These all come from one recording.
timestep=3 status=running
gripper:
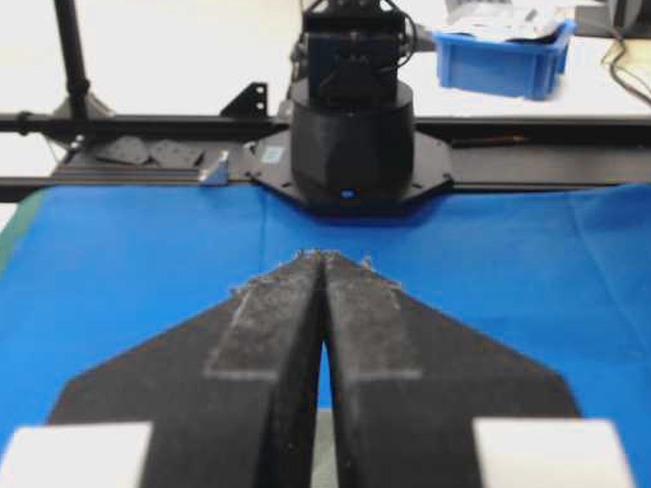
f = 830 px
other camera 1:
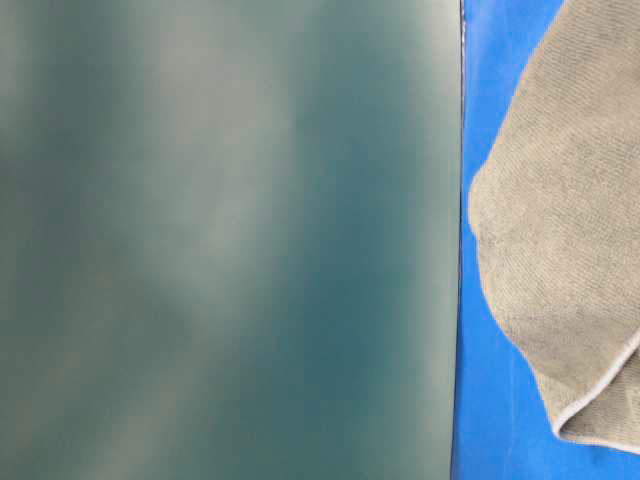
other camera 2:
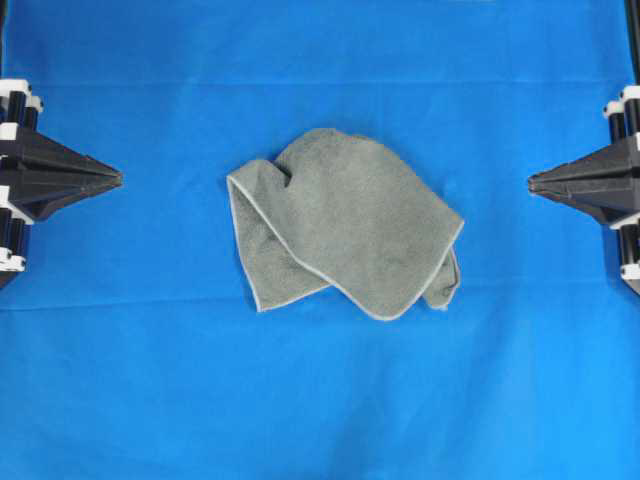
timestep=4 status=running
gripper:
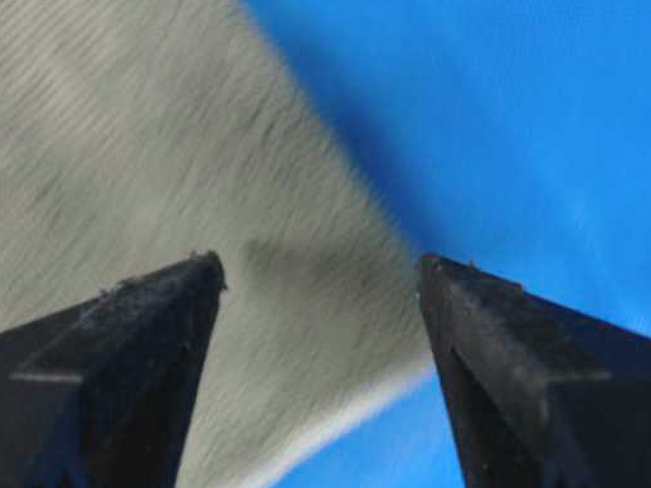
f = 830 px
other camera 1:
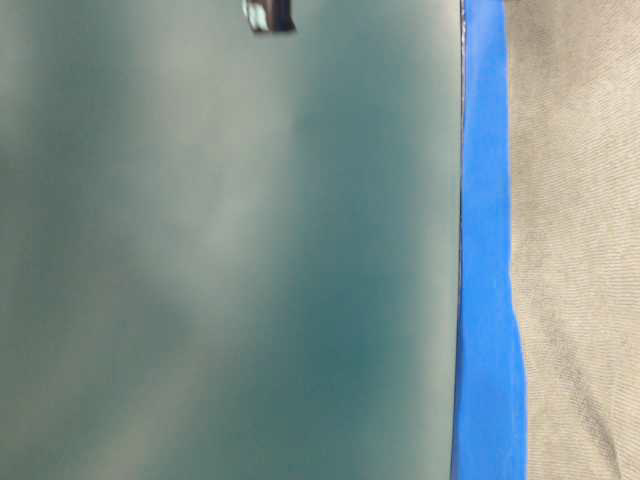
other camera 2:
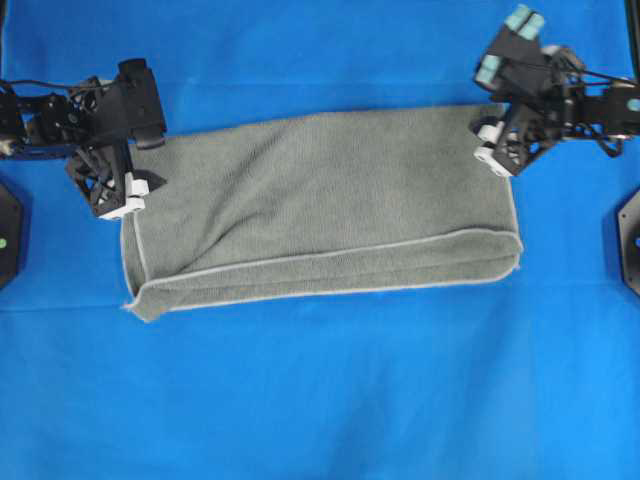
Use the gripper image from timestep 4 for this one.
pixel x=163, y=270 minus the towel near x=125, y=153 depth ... -1.5 in.
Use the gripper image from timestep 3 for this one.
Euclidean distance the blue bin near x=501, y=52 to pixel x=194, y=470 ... 41.0 in.
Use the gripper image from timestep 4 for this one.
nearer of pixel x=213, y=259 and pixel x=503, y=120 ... Pixel x=213, y=259.
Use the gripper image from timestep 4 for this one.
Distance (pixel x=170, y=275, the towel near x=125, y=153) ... 1.9 in.
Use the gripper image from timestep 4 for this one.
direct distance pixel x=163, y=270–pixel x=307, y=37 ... 2.8 in.
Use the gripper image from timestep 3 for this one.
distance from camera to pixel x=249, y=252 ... 27.3 in.
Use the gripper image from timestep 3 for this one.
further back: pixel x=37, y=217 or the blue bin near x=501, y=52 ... The blue bin near x=501, y=52.
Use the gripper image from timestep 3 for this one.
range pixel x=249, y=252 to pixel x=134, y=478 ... 24.3 in.
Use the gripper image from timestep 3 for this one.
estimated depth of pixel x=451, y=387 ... 3.4 in.
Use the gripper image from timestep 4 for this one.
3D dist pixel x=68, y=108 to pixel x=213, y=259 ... 2.1 in.
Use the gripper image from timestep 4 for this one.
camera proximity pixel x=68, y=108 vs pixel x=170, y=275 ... Pixel x=170, y=275.
